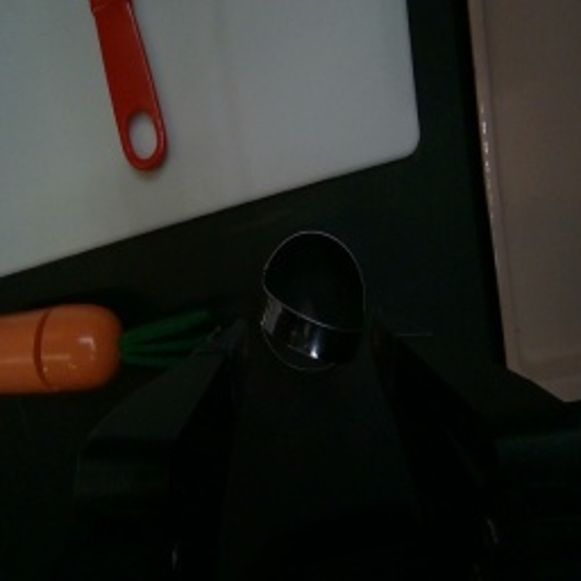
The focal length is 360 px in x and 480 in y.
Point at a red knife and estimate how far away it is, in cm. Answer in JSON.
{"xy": [130, 91], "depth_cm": 19.0}
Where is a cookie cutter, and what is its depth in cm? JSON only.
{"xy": [312, 302], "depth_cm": 20.9}
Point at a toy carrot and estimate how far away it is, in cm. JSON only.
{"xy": [55, 346], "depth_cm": 18.3}
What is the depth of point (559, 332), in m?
0.211
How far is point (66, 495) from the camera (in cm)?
22.7
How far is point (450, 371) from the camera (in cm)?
9.3
